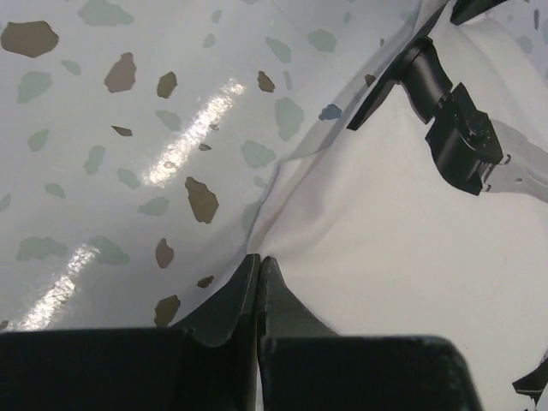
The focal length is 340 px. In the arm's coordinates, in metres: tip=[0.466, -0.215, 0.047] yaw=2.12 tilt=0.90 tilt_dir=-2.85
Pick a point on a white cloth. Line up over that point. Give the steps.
White cloth: pixel (389, 252)
Going straight down, the gripper lands at: (243, 254)
Gap right in the picture ≈ 0.080 m
Gap up in the picture ≈ 0.002 m
Picture right, in the arm's axes = (cos(yaw), sin(yaw)) = (cos(2.12), sin(2.12)) = (-0.522, 0.853)
Picture up, in the arm's axes = (-sin(yaw), cos(yaw)) = (-0.853, -0.522)
Move = gap right · picture right + gap up · picture up = 0.080 · (-0.522, 0.853) + 0.002 · (-0.853, -0.522) = (-0.043, 0.067) m
Target = tip + move = (0.466, -0.215) + (-0.043, 0.067) = (0.423, -0.148) m
Distance to move = √((-0.043)² + 0.067²) = 0.080 m
Lined up to begin with (within 0.02 m)? 0.080 ≥ 0.02, so no
